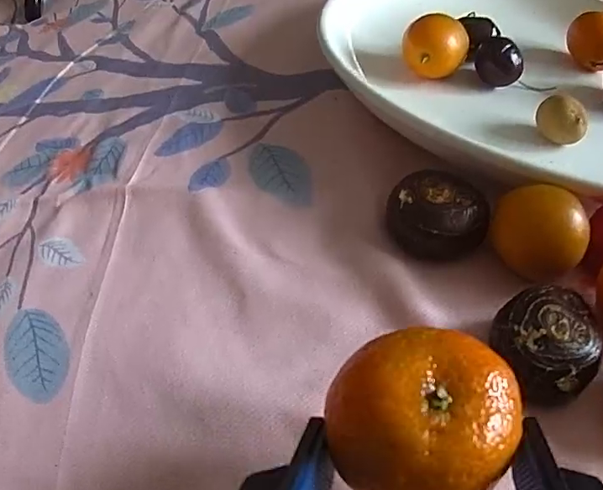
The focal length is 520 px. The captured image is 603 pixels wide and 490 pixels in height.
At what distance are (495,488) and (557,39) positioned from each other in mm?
309

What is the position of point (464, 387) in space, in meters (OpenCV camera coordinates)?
(0.033, 0.029, 0.099)

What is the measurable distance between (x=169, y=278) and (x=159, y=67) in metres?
0.17

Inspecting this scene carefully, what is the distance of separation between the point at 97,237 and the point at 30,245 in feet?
0.11

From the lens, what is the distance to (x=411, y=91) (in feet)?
0.84

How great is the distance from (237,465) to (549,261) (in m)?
0.13

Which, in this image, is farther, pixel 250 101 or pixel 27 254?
pixel 250 101

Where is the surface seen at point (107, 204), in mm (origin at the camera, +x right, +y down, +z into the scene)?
(-88, -19, 221)

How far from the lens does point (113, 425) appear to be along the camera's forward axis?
153 millimetres

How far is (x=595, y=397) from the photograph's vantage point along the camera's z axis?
148 mm

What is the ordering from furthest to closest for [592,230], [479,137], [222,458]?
[479,137] → [592,230] → [222,458]

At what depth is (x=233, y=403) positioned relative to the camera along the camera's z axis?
157mm

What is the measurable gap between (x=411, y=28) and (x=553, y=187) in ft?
0.41

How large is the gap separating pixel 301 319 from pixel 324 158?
8.7 centimetres

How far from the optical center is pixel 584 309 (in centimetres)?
15.2

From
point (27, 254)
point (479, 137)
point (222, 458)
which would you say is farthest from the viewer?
point (479, 137)

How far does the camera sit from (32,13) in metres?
0.40

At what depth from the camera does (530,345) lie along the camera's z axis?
0.14 meters

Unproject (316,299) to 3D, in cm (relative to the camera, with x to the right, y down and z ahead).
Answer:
(0.5, 1.9, 18.3)

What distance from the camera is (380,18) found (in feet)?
0.98

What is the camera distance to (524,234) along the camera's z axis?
6.69 inches

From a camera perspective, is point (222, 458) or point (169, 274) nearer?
point (222, 458)
